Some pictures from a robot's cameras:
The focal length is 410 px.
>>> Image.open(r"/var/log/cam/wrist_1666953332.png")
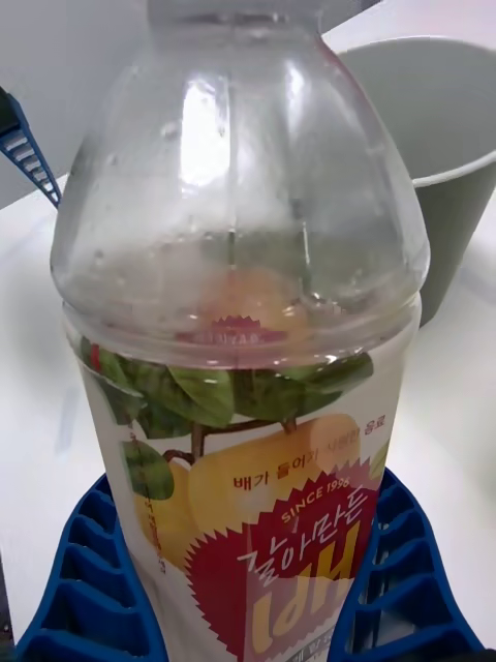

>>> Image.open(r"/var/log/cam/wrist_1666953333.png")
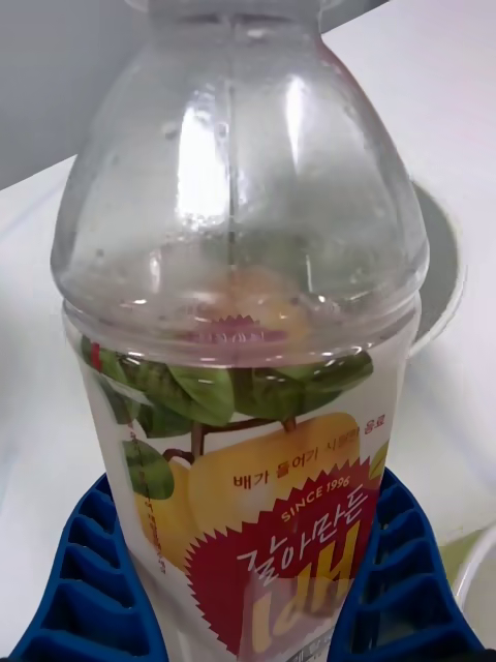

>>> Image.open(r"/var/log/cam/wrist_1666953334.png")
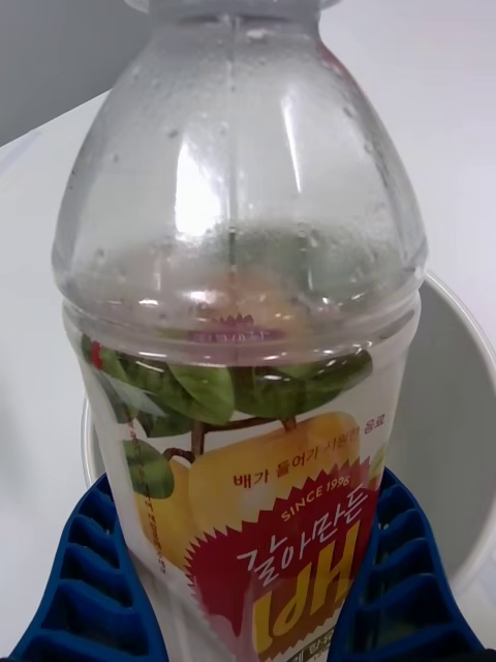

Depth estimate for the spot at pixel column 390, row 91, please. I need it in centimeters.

56.0

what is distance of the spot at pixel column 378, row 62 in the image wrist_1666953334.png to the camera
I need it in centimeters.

58.2

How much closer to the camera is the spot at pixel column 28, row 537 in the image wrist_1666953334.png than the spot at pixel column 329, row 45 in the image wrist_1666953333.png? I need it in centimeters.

38.8

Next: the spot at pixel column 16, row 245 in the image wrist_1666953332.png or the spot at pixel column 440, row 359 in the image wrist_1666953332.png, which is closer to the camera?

spot at pixel column 440, row 359 in the image wrist_1666953332.png

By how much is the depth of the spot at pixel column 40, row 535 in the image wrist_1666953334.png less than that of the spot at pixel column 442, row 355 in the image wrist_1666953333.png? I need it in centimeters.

7.3

